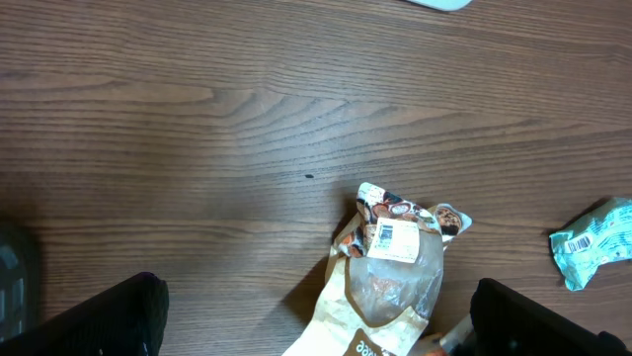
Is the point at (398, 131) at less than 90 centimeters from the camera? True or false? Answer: True.
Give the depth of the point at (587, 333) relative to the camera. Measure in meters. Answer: That's 0.064 meters.
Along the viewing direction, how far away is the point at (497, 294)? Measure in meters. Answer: It's about 0.084 meters away.
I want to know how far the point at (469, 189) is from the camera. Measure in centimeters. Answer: Somewhere near 36.6 centimeters.
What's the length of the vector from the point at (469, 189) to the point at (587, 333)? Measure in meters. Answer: Somewhere around 0.326 meters.
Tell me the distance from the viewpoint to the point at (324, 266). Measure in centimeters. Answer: I'd estimate 33.1 centimeters.
